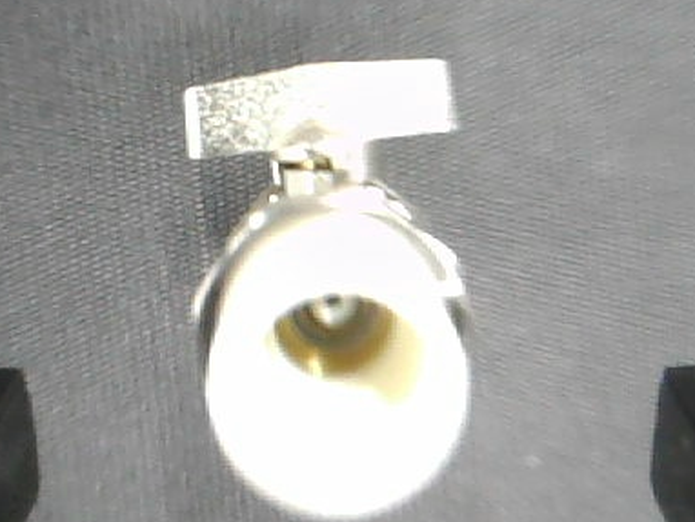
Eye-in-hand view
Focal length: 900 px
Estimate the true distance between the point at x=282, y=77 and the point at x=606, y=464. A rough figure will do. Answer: Approx. 12 cm.
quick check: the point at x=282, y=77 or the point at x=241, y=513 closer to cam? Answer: The point at x=282, y=77.
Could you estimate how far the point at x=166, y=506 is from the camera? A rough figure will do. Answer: Approx. 21 cm.
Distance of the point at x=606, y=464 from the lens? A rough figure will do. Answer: Approx. 21 cm.
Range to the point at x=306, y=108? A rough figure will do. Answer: Approx. 18 cm.
